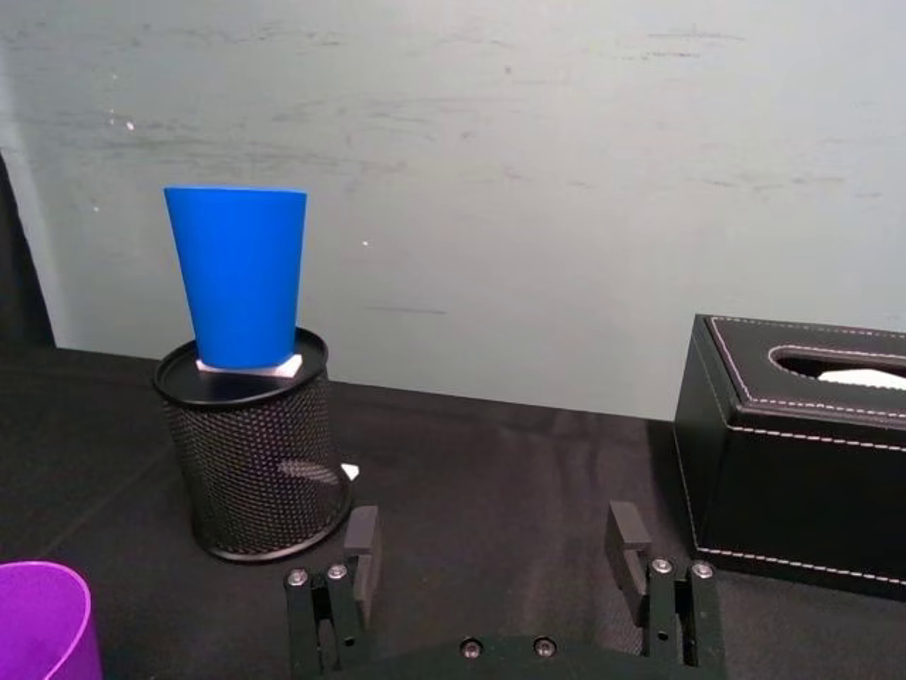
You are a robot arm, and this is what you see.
Question: the bright blue plastic tumbler at x=237, y=234 how wide
A rough figure will do. Reply in plain English.
Answer: Somewhere near 5 centimeters.

